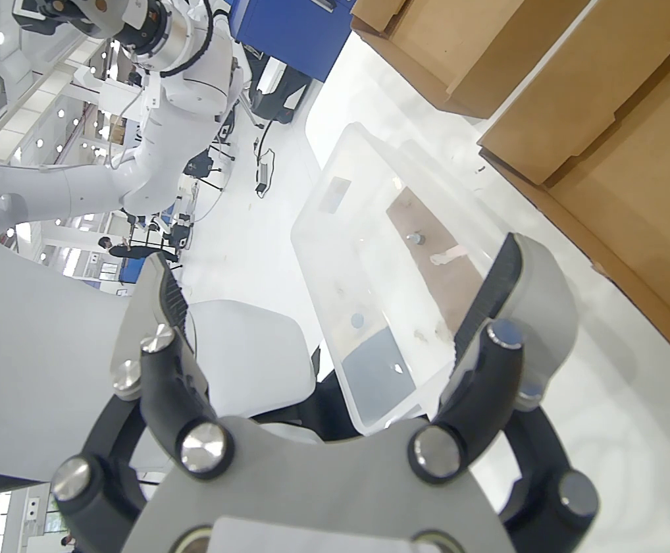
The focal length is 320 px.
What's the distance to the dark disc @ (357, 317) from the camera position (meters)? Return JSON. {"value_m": 0.43}
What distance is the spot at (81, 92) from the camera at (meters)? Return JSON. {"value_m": 4.24}
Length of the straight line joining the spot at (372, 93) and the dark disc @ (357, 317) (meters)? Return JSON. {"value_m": 0.38}
